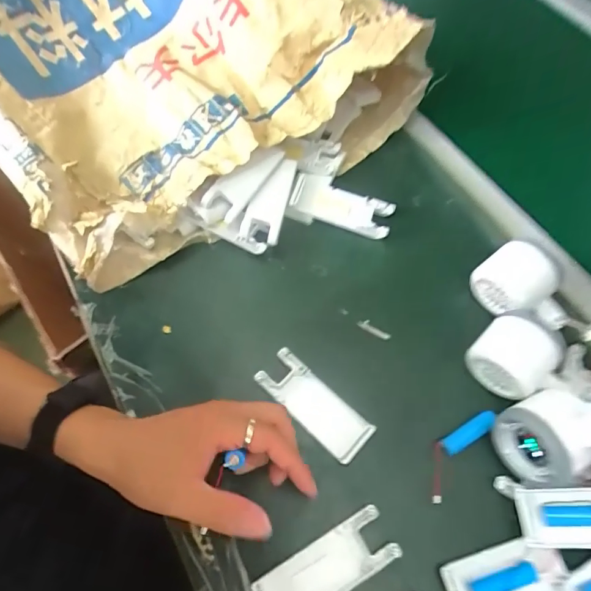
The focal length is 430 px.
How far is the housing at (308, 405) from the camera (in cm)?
37.2
